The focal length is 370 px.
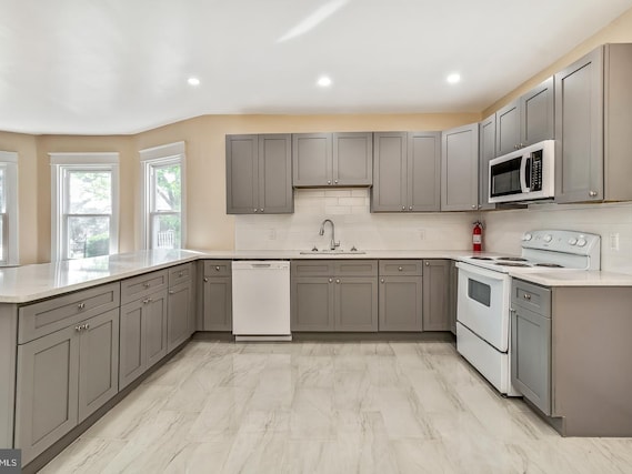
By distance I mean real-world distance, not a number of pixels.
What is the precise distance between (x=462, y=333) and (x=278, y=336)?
1782 millimetres

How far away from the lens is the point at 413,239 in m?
4.43

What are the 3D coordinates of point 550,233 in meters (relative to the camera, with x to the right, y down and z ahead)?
(1.85, -0.03, 3.00)

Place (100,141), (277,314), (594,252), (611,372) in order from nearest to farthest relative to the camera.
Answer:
(611,372)
(594,252)
(277,314)
(100,141)

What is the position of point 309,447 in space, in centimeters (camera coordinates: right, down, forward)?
(-4, 113, 198)

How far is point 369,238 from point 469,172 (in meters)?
1.28

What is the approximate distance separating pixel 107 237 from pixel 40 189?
1.13 m

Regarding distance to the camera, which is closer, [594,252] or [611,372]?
[611,372]

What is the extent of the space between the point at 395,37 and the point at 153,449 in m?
3.05

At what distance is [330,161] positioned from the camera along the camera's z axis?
409cm

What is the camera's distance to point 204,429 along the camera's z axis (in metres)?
2.14

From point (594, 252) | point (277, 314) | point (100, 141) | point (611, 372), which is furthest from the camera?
point (100, 141)

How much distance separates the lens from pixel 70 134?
16.0ft

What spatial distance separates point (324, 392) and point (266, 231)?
86.8 inches

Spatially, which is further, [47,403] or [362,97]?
[362,97]

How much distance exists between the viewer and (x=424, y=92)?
379 centimetres

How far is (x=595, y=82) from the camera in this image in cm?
218

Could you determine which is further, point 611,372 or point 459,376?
point 459,376

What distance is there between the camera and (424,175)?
162 inches

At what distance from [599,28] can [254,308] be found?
11.7 feet

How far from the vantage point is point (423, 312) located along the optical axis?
3.82m

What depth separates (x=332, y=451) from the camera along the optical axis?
196 centimetres

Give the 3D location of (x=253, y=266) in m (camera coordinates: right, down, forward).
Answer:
(-0.65, 0.31, 3.79)
